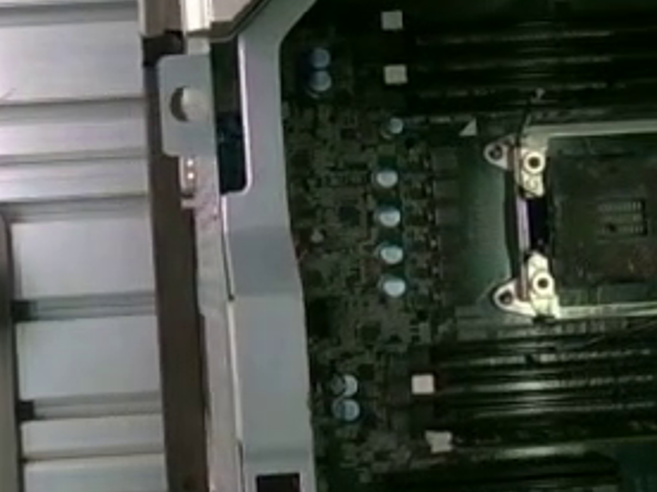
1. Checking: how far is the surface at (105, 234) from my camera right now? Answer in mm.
370
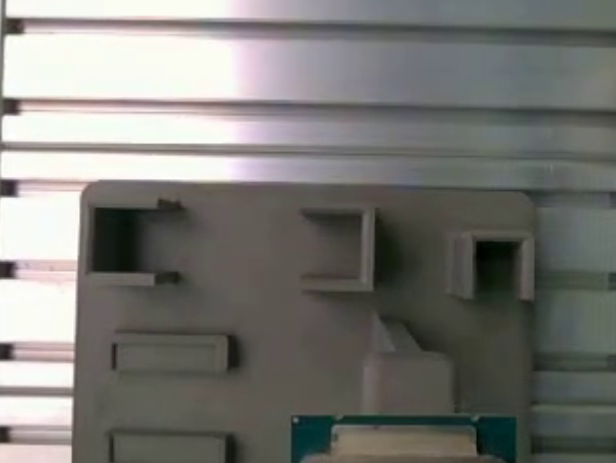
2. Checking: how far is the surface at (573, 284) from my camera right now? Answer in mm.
379
